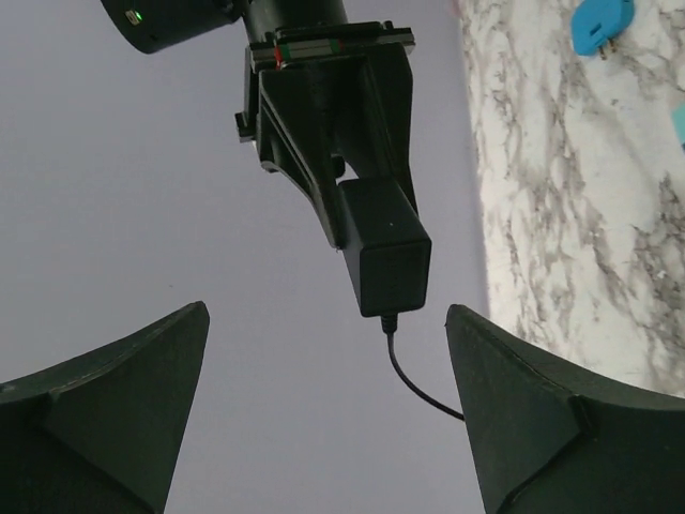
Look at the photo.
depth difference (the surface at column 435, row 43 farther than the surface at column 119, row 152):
0.153 m
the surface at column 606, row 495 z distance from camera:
0.064 m
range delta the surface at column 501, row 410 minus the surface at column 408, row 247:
-0.045 m
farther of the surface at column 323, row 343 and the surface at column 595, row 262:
the surface at column 323, row 343
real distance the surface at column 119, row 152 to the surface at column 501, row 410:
0.673 m
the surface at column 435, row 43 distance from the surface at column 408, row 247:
0.761 m
